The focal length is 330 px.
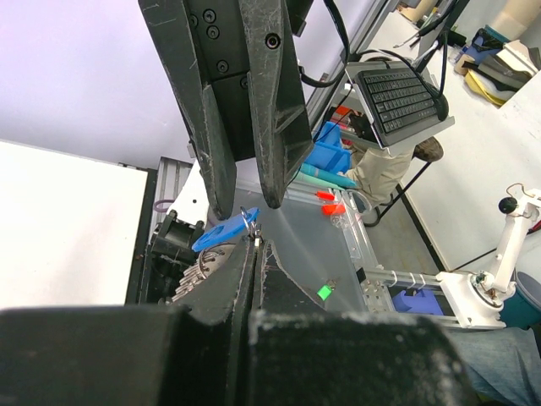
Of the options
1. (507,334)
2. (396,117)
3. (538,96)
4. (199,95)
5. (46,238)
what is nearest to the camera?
(199,95)

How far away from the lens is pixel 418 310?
817 millimetres

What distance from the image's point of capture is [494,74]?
216.8cm

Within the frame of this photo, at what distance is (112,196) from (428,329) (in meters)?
0.75

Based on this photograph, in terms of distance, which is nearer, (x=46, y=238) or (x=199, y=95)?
(x=199, y=95)

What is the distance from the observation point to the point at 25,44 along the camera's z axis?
593 millimetres

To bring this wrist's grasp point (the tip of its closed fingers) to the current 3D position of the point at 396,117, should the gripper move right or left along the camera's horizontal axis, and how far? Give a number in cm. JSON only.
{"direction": "right", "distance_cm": 25.9}

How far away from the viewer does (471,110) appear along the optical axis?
92.04 inches

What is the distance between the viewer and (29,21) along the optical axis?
22.32 inches

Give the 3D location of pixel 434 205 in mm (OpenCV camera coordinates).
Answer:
(1258, -12, 2502)

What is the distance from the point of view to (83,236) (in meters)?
0.61

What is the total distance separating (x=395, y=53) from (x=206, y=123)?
564mm

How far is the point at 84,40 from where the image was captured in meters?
0.60

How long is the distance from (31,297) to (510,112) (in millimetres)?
2582

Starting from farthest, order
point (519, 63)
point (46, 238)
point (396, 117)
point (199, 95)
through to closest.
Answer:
point (519, 63) > point (396, 117) > point (46, 238) > point (199, 95)

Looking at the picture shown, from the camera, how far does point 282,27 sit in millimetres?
152

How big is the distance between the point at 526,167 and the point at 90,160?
2279mm

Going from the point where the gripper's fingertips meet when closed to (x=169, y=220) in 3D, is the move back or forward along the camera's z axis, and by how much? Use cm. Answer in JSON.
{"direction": "forward", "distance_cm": 37.0}

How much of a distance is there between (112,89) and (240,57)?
61.4 cm

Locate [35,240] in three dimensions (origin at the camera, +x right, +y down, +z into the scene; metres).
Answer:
(-0.406, 0.059, 0.574)

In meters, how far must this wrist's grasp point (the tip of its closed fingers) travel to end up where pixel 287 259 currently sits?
0.64

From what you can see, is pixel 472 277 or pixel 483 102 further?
pixel 483 102

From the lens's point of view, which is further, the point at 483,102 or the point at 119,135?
the point at 483,102

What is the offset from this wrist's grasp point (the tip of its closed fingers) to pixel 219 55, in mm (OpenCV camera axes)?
(-20, -94, 19)

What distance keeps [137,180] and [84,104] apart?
0.19 metres

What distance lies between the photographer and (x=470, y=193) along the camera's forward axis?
224.9 centimetres

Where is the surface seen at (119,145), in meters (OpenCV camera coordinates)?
(-0.350, -0.143, 0.776)
